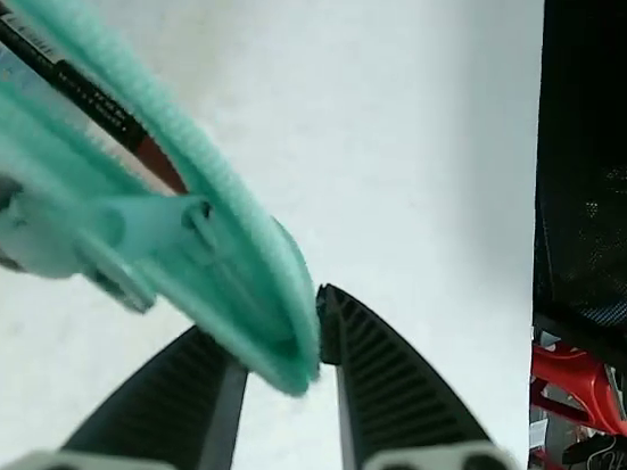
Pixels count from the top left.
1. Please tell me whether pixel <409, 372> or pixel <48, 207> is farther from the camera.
pixel <409, 372>
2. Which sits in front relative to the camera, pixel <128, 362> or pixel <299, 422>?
pixel <128, 362>
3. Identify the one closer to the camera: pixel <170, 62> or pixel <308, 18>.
pixel <170, 62>
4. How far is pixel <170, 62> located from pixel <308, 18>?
roughly 4.1 inches
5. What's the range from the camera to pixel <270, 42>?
roughly 13.4 inches
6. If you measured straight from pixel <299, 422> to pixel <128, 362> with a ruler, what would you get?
roughly 5.5 inches
